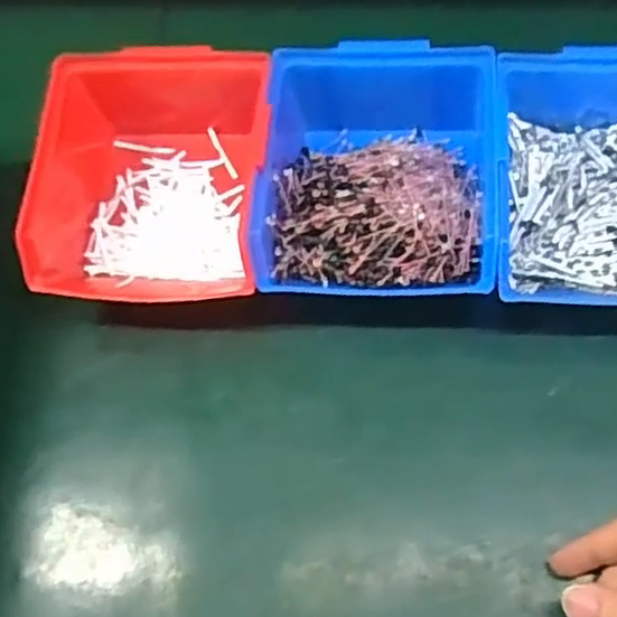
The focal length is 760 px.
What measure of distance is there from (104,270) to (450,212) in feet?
0.65

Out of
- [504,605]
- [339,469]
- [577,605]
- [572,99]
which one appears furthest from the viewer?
[572,99]

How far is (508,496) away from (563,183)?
17.6 centimetres

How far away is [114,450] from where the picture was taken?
0.41m

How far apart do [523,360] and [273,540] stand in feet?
0.51

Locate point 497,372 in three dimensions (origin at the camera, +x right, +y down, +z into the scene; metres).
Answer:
(0.098, 0.033, 0.384)

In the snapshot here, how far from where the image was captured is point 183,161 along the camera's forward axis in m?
0.48

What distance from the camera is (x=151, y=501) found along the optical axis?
397 millimetres

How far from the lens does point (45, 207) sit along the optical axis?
467mm

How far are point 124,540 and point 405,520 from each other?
0.14m

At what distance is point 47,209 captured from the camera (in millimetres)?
467

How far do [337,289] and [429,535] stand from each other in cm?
13.3

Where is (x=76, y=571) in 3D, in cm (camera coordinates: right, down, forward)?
(-11.1, 12.9, 38.5)

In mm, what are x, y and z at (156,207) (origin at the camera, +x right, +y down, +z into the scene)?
(-86, -58, 462)

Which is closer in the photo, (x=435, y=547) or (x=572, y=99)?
(x=435, y=547)

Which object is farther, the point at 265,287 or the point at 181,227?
the point at 181,227

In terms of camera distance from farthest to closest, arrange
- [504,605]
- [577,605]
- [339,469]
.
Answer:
[339,469] > [504,605] > [577,605]

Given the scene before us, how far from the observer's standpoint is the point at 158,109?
1.556 ft

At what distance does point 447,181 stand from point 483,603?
226 mm

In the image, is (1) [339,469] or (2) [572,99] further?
(2) [572,99]

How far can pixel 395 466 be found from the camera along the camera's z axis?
15.06 inches

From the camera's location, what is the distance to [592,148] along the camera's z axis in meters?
0.42

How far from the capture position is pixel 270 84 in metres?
0.41
